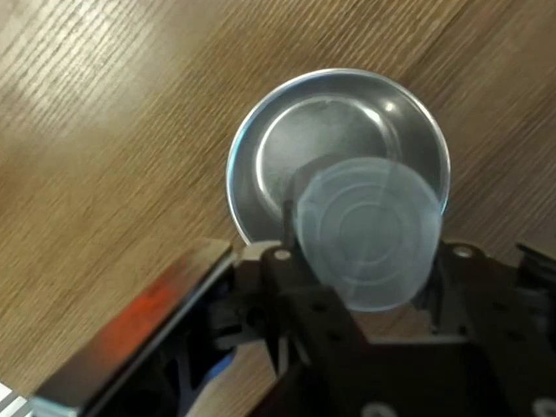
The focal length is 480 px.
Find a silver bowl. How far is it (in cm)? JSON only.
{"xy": [315, 132], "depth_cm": 29.3}
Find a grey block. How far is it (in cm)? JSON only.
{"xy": [370, 223], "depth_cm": 13.4}
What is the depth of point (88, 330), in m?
0.324
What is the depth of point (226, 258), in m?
0.122
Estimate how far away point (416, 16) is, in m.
0.281
